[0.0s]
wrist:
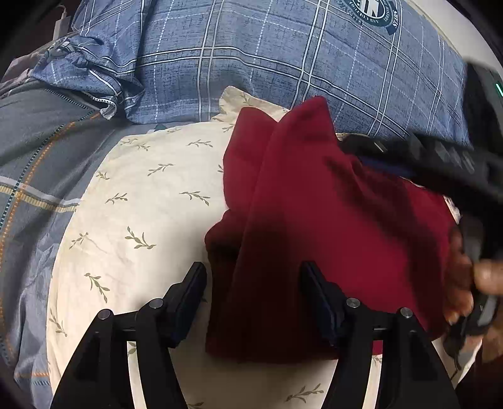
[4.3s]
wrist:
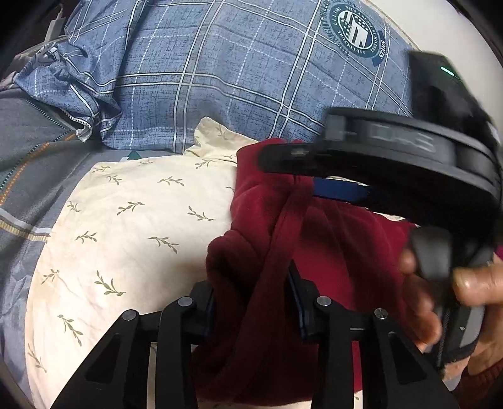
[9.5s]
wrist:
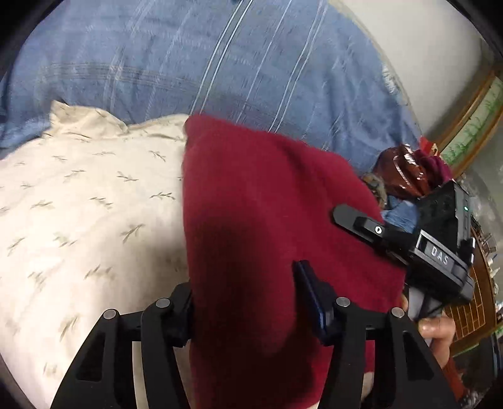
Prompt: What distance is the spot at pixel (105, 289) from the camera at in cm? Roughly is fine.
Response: 11 centimeters

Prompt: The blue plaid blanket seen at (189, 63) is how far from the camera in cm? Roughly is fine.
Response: 20 centimeters

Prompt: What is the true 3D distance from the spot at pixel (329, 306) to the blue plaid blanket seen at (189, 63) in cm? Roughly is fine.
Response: 30 centimeters

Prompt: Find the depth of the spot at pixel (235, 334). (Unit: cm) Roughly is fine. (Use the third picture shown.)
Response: 8 centimeters

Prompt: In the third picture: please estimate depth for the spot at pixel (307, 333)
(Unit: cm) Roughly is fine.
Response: 8 centimeters

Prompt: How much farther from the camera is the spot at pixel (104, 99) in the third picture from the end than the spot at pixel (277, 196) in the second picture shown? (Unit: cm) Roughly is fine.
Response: 3 centimeters

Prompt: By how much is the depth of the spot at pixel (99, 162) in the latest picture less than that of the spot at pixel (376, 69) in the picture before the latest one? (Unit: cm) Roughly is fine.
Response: 3 centimeters

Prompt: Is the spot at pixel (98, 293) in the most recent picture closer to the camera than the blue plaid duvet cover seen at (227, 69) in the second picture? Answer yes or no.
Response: yes

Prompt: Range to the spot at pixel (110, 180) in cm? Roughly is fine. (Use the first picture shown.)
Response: 13 centimeters

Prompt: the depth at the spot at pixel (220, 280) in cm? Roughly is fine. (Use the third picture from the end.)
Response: 10 centimeters

